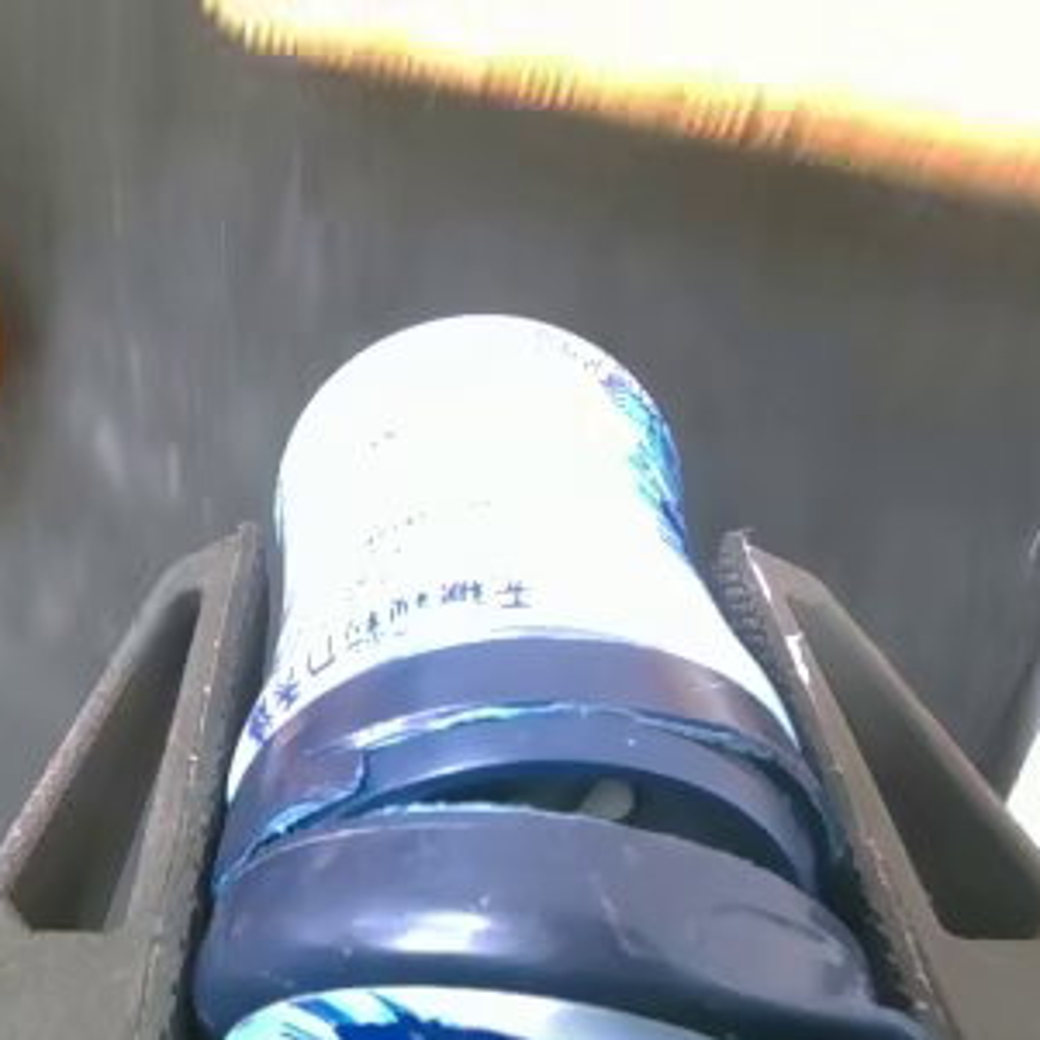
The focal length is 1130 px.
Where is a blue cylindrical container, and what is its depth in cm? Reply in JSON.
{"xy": [526, 972], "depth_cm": 6.2}
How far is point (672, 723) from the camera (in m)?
0.08
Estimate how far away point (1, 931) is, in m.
0.07
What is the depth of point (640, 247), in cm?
23.7
